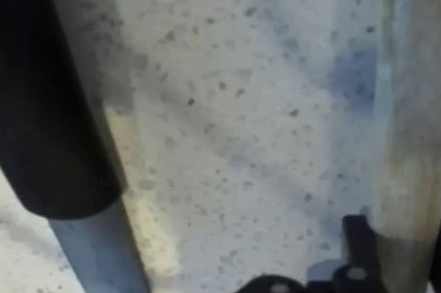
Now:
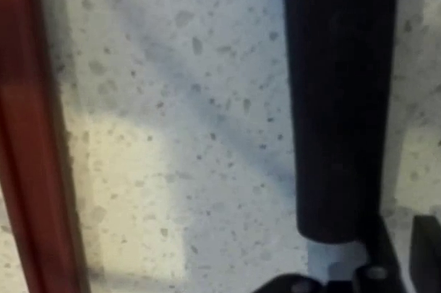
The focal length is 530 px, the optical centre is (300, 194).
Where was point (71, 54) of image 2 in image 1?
out of view
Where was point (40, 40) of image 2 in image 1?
out of view
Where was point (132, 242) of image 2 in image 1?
out of view
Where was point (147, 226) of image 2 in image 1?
out of view
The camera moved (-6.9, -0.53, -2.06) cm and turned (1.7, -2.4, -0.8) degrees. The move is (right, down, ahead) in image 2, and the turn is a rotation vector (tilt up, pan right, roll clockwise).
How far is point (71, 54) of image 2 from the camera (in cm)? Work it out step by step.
In image 1: out of view, so can't triangulate
Depth by eye ≈ 14.2 cm
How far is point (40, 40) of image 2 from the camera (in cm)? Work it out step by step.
In image 1: out of view, so can't triangulate
Depth by eye ≈ 13.4 cm
